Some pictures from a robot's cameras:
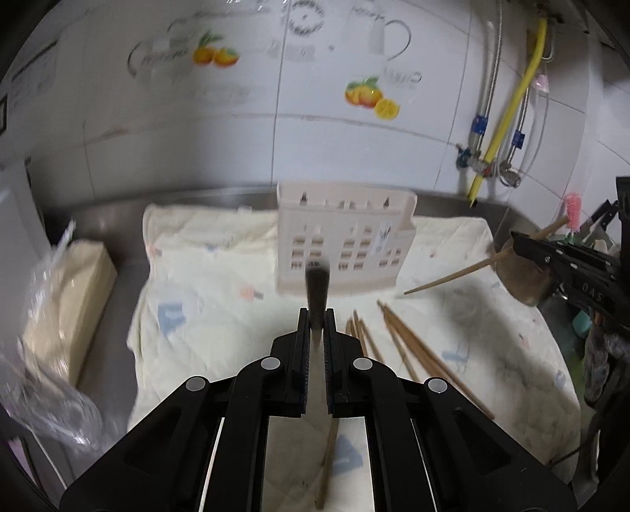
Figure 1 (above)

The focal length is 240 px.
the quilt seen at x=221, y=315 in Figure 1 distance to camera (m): 0.293
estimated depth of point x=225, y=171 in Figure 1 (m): 0.342
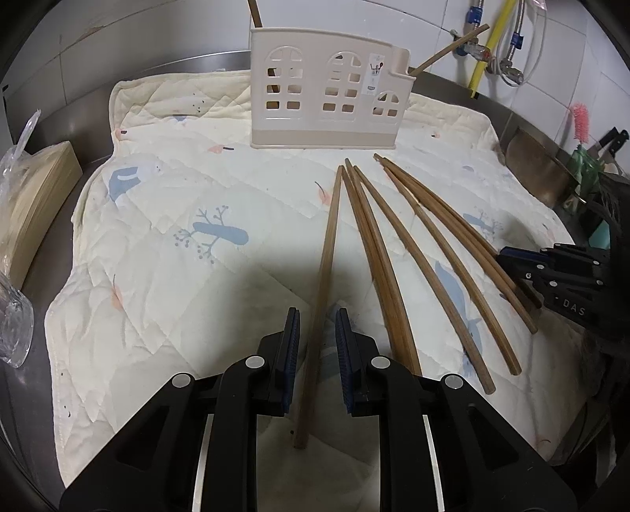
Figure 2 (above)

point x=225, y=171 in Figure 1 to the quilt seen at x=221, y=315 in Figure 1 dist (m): 0.215
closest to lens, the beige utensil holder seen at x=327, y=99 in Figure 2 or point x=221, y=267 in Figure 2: point x=221, y=267 in Figure 2
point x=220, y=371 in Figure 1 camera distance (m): 0.234
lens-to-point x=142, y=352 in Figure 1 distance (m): 0.215
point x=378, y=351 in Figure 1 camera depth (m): 0.283
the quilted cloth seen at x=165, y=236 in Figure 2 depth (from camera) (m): 0.163
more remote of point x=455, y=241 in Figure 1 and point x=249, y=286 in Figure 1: point x=455, y=241 in Figure 1
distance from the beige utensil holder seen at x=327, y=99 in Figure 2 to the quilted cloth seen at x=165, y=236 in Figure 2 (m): 0.211
